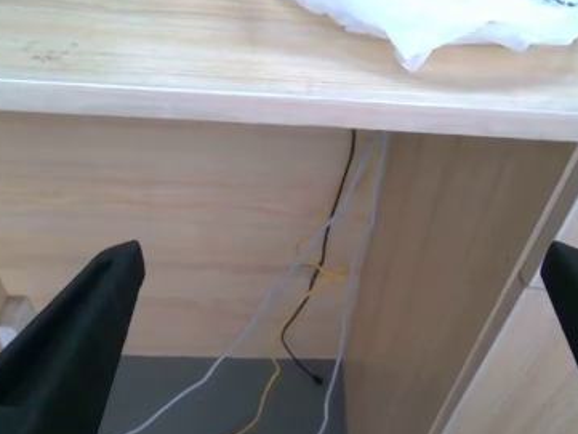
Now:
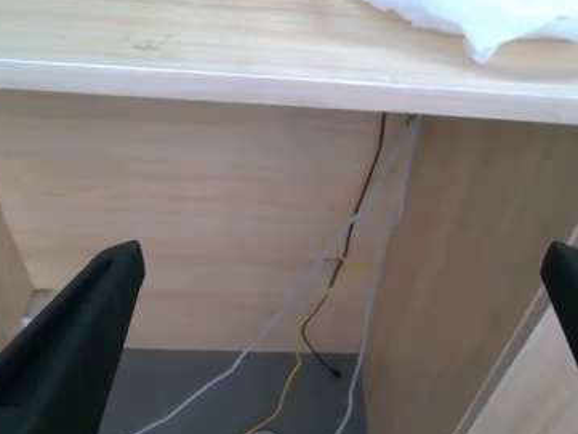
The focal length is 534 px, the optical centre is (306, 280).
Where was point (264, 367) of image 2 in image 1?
[242, 374]
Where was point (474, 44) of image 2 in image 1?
[401, 51]
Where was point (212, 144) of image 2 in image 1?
[180, 149]
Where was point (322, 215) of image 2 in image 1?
[297, 220]
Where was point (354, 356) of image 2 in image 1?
[332, 362]
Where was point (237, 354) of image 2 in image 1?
[214, 360]
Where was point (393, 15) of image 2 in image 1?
[326, 19]
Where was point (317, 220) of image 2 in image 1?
[292, 225]
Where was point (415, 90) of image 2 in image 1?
[334, 103]
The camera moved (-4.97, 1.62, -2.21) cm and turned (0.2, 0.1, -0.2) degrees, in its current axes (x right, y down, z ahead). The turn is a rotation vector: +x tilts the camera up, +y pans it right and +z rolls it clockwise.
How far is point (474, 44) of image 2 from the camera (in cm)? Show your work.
Match in image 1: (401, 51)
Lens distortion: small
Corrected for the turn = (401, 51) rotated by (-0.2, -0.1, 0.2) degrees = (401, 54)
Disparity in x = 401 - 474 = -73 px
Pixels from centre = 401 - 306 = 95 px
Depth = (focal length * move right - pixels from centre * move ahead) / disparity = (534 * (-4.97) - 95 * (-2.21)) / (-73) = (-2653.98 - (-209.95)) / (-73) = -2444.03 / (-73) = 33.5 cm
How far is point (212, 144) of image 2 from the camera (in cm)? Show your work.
Match in image 1: (180, 149)
Lens distortion: small
Corrected for the turn = (180, 149) rotated by (-0.2, -0.1, 0.2) degrees = (180, 150)
Disparity in x = 180 - 212 = -32 px
Pixels from centre = 180 - 306 = -126 px
Depth = (focal length * move right - pixels from centre * move ahead) / disparity = (534 * (-4.97) - (-126) * (-2.21)) / (-32) = (-2653.98 - 278.46) / (-32) = -2932.44 / (-32) = 91.6 cm
